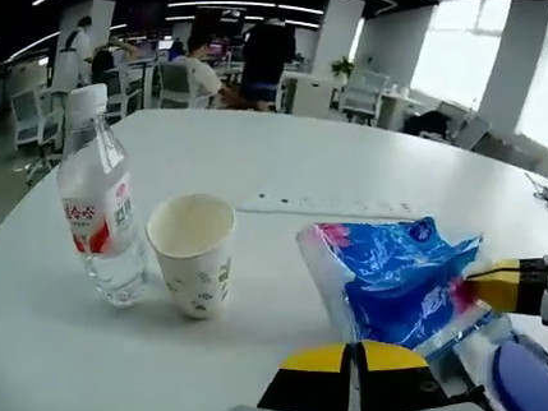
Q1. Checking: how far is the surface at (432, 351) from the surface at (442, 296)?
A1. 1.5 inches.

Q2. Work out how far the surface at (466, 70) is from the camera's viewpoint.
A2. 97.9 inches.

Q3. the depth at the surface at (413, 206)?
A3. 16.1 inches.

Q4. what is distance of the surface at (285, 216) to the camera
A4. 13.8 inches.

